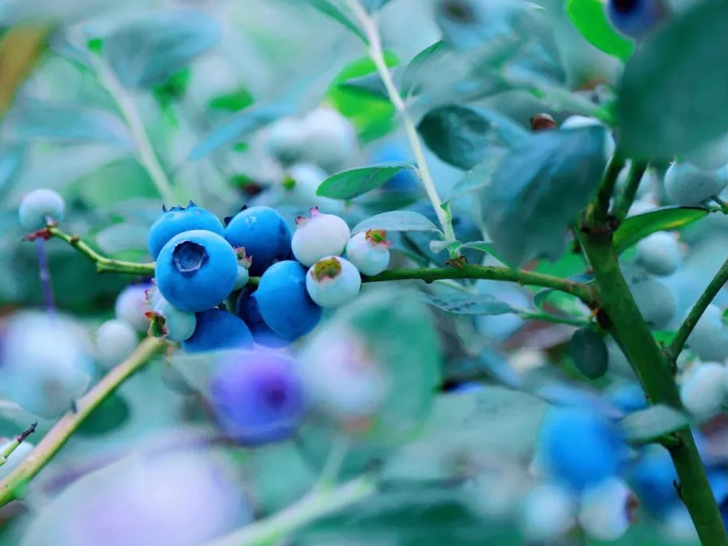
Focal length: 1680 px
How wide do my fingers need to spread to hold the purple berry seen at (258, 397)?
Roughly 1.3 cm.
How much distance separates the camera from the purple berry seen at (258, 397)?
Somewhere near 23.1 cm.
In the actual world, the purple berry seen at (258, 397) is how far from the stem seen at (392, 92)?
Roughly 7.2 cm in a straight line.
